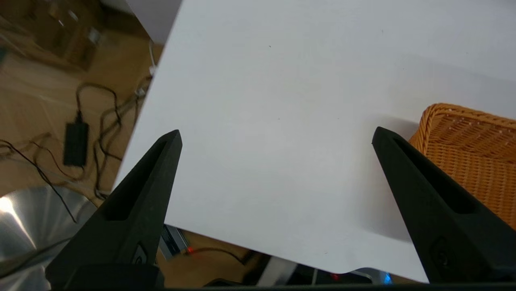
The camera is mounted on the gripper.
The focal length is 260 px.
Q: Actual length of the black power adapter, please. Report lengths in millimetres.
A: 243 millimetres
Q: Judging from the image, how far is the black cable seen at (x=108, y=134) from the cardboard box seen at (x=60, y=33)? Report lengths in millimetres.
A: 416 millimetres
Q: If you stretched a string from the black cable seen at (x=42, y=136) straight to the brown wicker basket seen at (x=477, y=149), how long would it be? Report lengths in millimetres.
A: 1495 millimetres
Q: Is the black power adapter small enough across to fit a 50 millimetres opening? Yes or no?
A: no
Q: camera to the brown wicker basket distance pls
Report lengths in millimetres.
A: 447 millimetres
